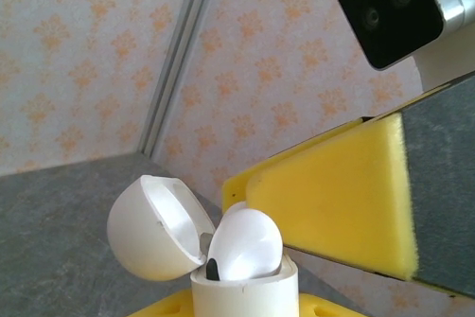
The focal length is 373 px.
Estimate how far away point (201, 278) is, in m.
0.070
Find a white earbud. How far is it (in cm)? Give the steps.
Position in the image: (248, 242)
Endpoints: (215, 232), (279, 264)
Apparent size = √((279 - 215)² + (264 - 232)²) = 72 px
True size ≈ 1.4 cm
Distance = focal length · true size / apparent size = 373 · 1.4 / 72 = 7.3 cm
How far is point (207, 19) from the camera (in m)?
0.757
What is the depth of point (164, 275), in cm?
7.0
